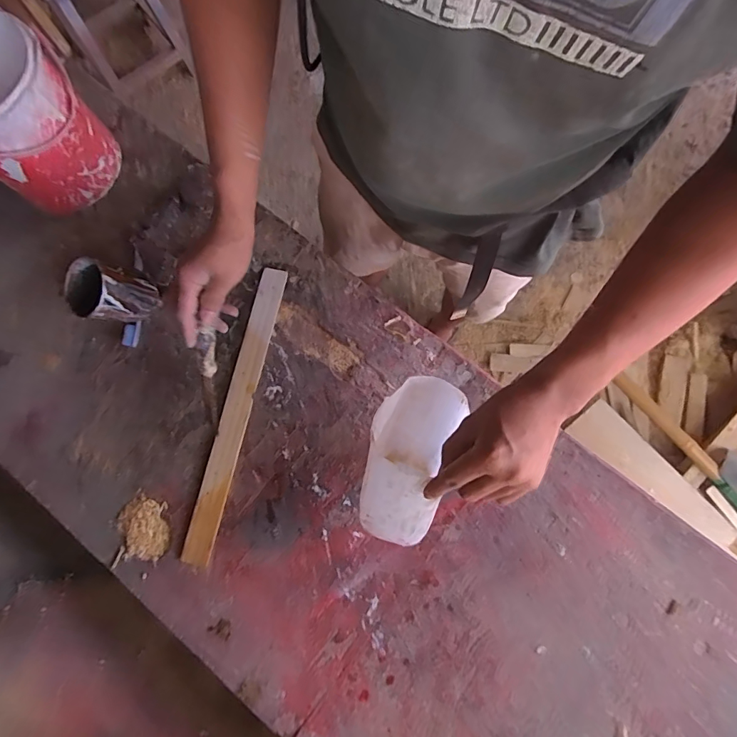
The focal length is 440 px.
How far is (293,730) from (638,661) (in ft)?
1.490

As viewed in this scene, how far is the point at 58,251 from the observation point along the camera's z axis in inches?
26.87

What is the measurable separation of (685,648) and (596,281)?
1202 mm

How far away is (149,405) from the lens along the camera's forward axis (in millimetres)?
647

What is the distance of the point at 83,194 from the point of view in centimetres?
69.5

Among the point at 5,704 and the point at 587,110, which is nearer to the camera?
the point at 587,110

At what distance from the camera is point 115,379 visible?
65.8cm

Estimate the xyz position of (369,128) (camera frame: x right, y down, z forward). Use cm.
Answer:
(0.1, -18.4, 33.4)

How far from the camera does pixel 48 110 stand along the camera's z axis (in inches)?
22.60

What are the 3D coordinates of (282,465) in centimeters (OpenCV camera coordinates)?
(-12.4, 14.0, 62.8)

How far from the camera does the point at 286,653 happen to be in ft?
1.906

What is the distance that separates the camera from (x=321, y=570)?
59.8 cm

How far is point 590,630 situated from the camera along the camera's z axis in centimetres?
57.2

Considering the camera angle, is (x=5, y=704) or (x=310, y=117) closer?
(x=5, y=704)

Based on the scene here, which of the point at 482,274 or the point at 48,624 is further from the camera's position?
the point at 48,624

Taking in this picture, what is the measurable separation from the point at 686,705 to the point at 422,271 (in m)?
1.246

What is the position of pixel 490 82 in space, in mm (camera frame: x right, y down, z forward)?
(73, -170, 259)

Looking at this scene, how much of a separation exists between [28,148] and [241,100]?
14.55 inches

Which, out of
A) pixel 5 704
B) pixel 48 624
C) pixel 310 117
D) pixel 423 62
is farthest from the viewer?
pixel 310 117

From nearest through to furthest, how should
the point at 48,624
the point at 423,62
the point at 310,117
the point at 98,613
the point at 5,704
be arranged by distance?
the point at 423,62
the point at 5,704
the point at 48,624
the point at 98,613
the point at 310,117

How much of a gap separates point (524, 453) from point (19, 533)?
0.775 m

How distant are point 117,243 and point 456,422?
58.2cm

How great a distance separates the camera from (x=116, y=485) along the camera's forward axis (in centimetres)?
63.1
